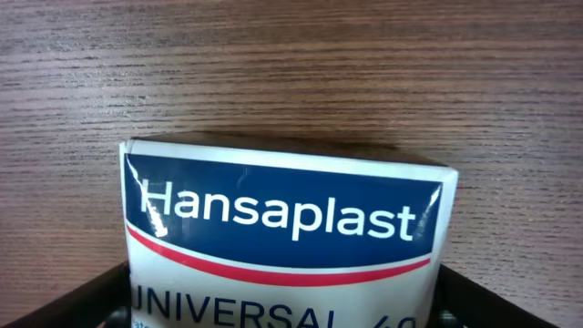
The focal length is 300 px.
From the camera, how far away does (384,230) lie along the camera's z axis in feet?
0.219

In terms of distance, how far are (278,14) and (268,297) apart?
8.6 centimetres

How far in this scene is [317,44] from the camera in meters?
0.099

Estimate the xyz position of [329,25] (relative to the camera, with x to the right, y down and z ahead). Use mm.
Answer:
(13, -45, 98)

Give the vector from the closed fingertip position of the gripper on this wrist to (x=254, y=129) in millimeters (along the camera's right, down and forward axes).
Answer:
(-12, -47, 11)

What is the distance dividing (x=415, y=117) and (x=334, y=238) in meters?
0.058

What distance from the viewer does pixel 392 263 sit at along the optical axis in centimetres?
6.7

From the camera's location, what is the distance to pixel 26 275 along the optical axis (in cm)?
12.3

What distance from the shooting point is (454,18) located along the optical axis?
9.5cm

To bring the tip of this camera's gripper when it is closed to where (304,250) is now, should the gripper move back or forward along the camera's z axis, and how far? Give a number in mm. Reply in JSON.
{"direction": "back", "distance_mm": 27}

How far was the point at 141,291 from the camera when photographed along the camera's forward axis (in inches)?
2.90

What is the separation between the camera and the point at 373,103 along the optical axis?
102 millimetres

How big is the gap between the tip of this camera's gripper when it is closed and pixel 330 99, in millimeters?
59

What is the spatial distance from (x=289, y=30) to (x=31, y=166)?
0.111m

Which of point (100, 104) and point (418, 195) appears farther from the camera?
point (100, 104)

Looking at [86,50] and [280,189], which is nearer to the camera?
[280,189]

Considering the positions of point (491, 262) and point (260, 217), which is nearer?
point (260, 217)

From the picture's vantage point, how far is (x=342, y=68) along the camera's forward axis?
10.0cm

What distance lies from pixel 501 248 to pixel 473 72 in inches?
2.54

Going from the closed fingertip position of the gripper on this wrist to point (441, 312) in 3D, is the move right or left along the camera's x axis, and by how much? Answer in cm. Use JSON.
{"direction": "right", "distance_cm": 4.2}

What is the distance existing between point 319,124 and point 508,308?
0.232ft

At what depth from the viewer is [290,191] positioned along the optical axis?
6.8 cm

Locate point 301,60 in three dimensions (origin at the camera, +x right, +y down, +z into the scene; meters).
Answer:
(0.004, -0.035, 0.100)

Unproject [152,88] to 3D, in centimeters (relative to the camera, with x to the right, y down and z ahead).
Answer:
(-4.9, -2.6, 10.5)
